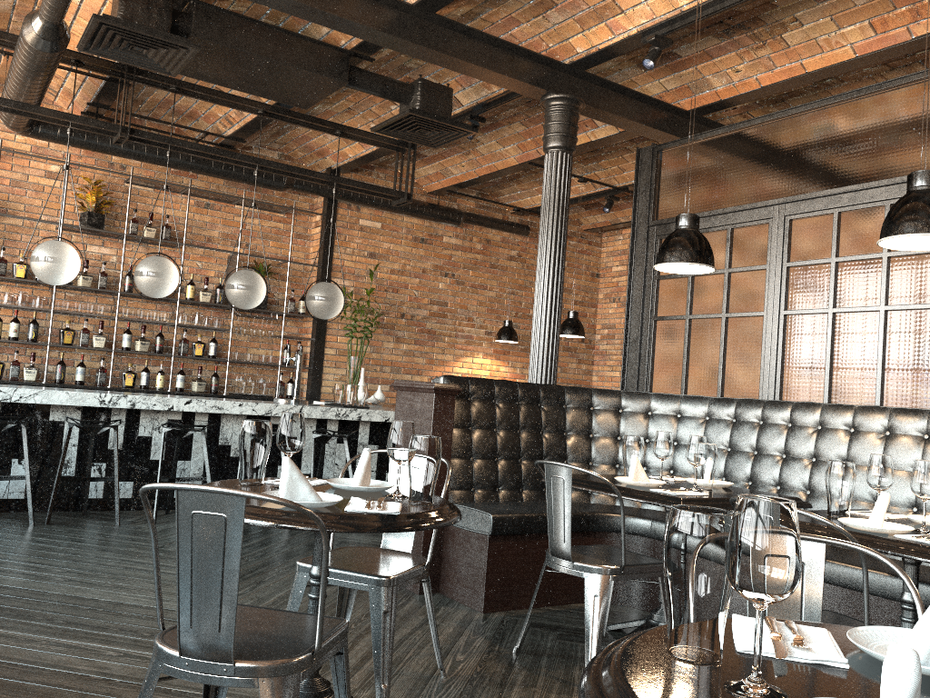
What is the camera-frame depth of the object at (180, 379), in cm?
833.3
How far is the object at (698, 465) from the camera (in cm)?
356.9
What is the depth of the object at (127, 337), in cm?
804.5
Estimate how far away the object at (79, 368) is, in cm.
780.9
